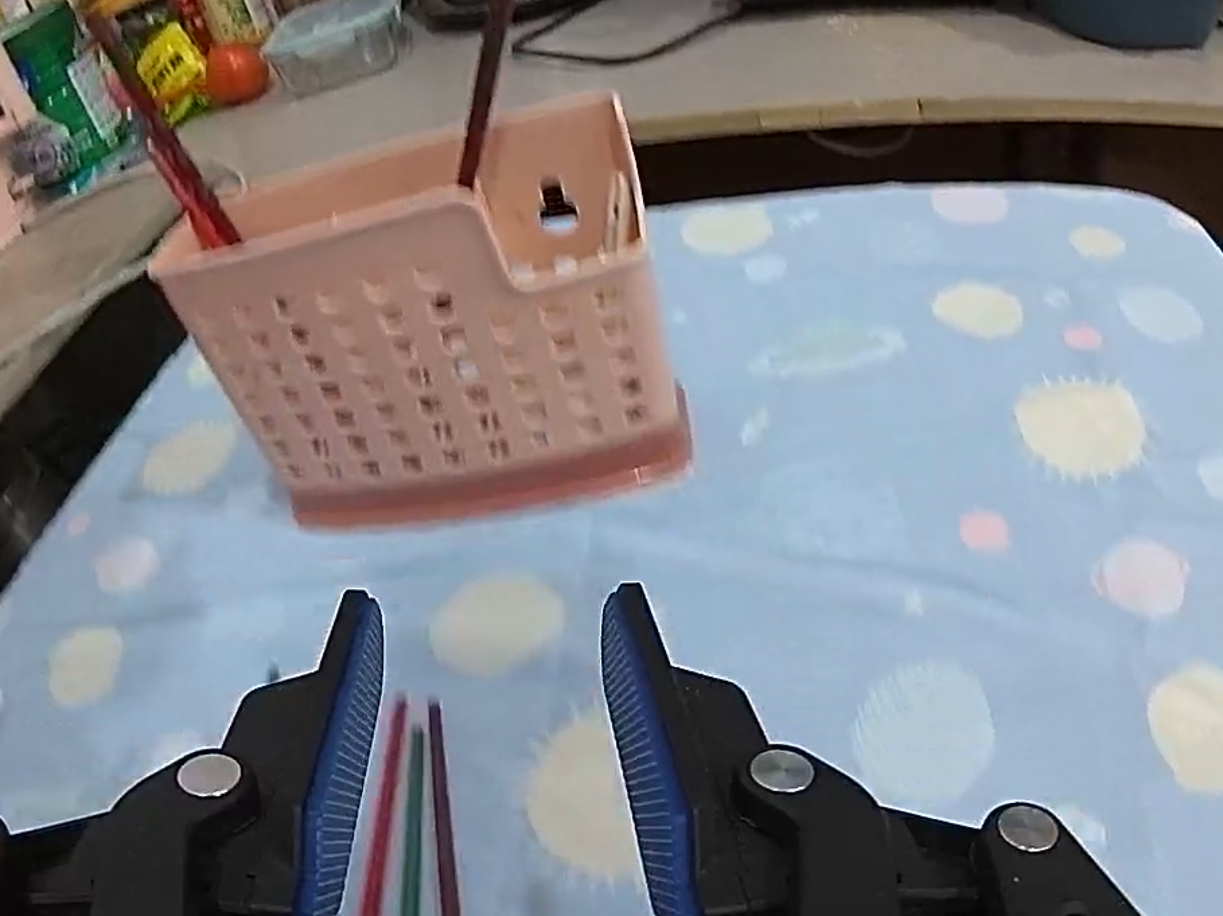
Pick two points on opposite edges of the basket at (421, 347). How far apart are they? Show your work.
Actual span ~ 15.8 cm
Opposite edges: (376, 150), (471, 515)
Span in pixels = sqrt((471 - 376)**2 + (515 - 150)**2) = 377 px
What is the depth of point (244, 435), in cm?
45.8
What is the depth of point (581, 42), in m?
0.72
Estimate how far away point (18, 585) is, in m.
0.41
